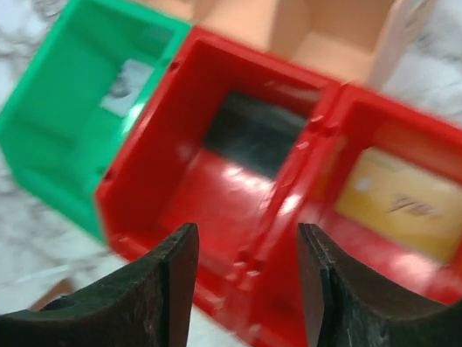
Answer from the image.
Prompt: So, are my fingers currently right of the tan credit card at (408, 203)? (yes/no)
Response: No.

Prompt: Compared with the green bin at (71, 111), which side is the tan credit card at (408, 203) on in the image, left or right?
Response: Right.

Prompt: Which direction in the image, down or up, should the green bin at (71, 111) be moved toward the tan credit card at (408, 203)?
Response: Down.

